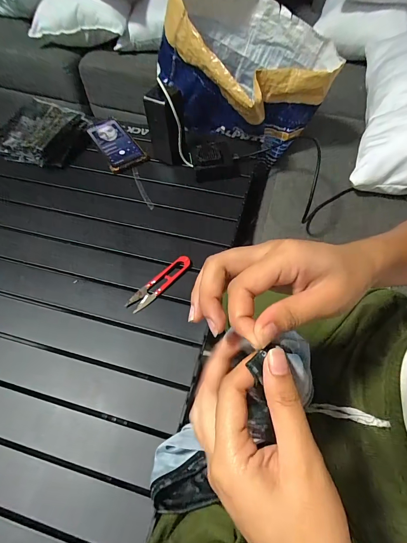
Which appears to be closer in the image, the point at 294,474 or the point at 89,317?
the point at 294,474

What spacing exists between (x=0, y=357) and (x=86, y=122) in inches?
19.43

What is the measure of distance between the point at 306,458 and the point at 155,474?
9.96 inches

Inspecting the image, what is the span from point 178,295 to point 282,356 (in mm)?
299

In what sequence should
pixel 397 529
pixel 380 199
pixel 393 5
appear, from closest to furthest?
pixel 397 529 < pixel 380 199 < pixel 393 5

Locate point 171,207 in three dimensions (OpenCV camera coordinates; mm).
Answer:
(-59, -118, 551)

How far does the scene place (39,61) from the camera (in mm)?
1001

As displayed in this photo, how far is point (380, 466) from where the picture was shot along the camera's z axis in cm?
26.9

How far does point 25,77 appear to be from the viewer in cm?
106.0

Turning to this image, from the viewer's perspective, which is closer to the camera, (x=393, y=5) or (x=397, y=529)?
(x=397, y=529)

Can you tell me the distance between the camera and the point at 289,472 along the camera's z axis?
14.6 cm

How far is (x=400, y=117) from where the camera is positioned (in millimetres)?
571

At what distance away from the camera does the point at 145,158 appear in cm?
61.2

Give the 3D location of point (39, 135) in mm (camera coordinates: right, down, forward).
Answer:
(-319, -265, 578)

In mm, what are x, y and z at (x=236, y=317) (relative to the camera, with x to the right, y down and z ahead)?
(20, 28, 178)

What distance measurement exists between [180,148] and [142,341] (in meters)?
0.348

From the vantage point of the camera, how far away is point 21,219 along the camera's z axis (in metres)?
0.542

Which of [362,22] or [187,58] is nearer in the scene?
[187,58]

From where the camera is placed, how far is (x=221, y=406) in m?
0.167

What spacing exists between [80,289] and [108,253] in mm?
75

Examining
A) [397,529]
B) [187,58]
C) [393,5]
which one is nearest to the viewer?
[397,529]

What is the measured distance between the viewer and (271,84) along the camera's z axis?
0.548 m

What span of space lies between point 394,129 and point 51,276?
67.4cm
